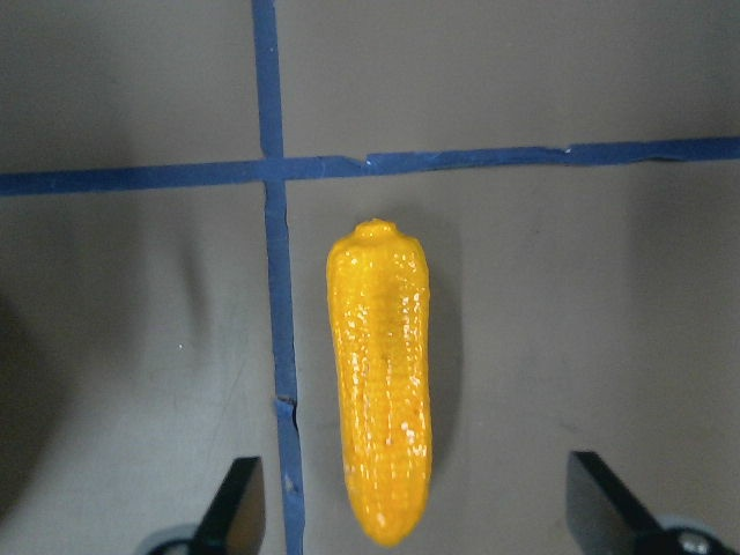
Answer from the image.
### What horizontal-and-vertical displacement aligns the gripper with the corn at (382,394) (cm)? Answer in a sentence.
That's 0.9 cm to the left and 0.9 cm up.

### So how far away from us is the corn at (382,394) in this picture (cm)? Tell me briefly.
20.7 cm or so.

